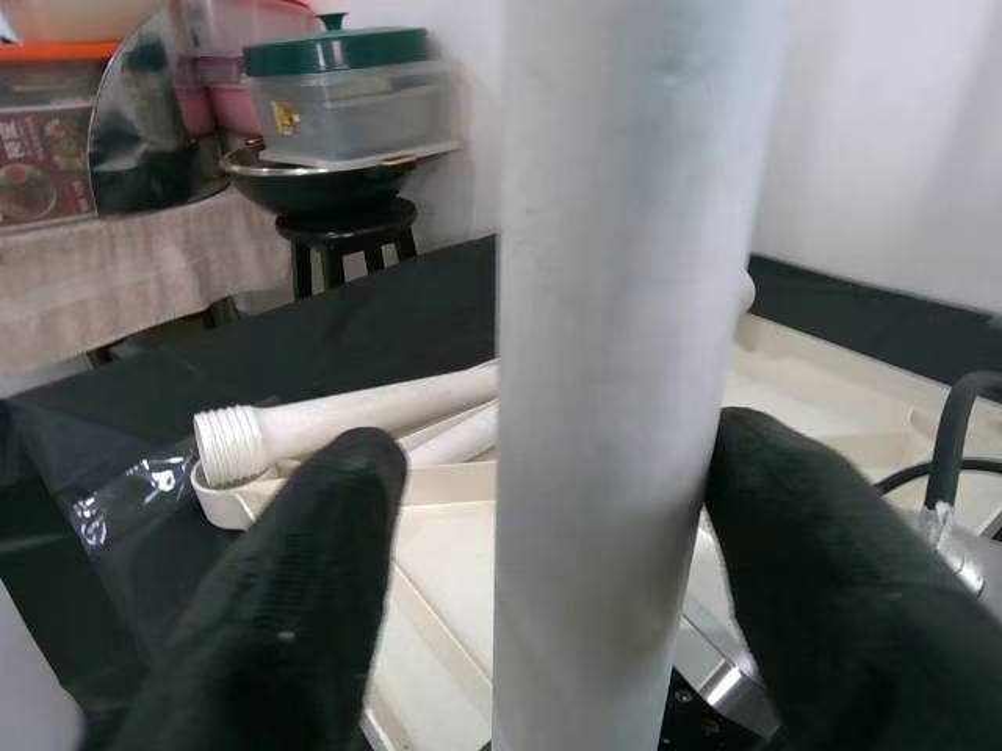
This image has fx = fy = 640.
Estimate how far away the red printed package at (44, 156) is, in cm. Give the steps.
Physical size ~ 16.4 cm
Opposite edges: (42, 107), (47, 222)
Size in the image = sqrt((47 - 42)**2 + (222 - 107)**2) = 115 px
Depth = focal length * physical size / size in the image = 640 * 16.4 / 115 = 91.3 cm
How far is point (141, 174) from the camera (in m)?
0.987
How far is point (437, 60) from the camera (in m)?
1.041
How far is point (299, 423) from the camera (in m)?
0.404
